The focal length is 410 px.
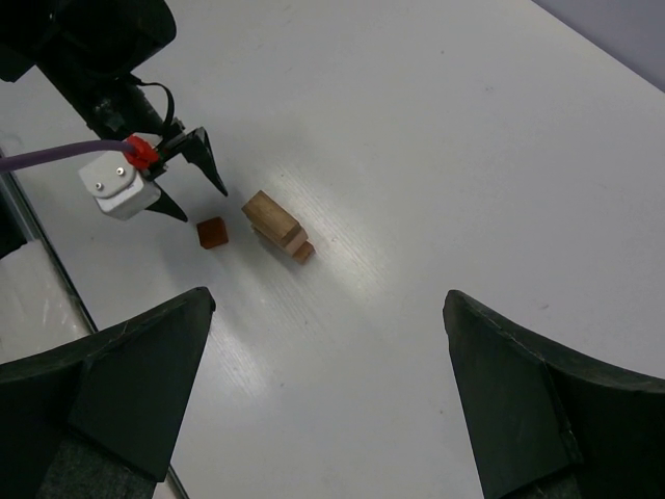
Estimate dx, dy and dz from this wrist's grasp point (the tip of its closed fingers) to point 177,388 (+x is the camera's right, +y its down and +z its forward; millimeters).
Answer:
(-43, 23, -29)

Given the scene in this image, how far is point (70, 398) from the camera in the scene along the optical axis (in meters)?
0.074

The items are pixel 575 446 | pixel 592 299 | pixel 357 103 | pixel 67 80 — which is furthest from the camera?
pixel 357 103

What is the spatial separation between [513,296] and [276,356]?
0.845 ft

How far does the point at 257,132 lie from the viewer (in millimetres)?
529

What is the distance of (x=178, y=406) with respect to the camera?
122 mm

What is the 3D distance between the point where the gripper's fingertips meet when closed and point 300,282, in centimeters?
31.1

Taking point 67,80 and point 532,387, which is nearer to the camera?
point 532,387

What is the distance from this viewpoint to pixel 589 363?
0.270 feet

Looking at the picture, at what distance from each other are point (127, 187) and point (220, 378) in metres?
0.227

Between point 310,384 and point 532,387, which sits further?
point 310,384

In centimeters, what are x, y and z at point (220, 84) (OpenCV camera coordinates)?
(-16.6, -22.5, 56.2)

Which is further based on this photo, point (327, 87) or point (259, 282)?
point (327, 87)

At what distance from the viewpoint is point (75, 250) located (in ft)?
1.657

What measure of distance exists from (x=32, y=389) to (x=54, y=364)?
0.048 ft

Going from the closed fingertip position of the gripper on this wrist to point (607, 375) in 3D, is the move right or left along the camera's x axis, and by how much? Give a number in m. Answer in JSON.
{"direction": "right", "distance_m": 0.054}

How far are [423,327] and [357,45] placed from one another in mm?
390

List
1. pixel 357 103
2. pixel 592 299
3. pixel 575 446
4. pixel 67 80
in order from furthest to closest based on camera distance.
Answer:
pixel 357 103
pixel 592 299
pixel 67 80
pixel 575 446

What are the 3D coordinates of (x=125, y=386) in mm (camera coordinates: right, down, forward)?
(-49, 32, 92)

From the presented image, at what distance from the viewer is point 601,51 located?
509 mm

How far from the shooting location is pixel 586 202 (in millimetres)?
449

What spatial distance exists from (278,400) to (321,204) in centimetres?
22.3

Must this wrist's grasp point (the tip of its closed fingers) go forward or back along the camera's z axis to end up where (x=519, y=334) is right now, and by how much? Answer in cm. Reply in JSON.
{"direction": "back", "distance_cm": 5.0}

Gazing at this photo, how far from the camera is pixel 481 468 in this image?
10.9 cm

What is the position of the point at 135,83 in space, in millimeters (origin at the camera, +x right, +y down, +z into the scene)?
(-184, -147, 363)

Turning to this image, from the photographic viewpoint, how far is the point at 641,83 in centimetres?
48.7

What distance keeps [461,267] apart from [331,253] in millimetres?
144
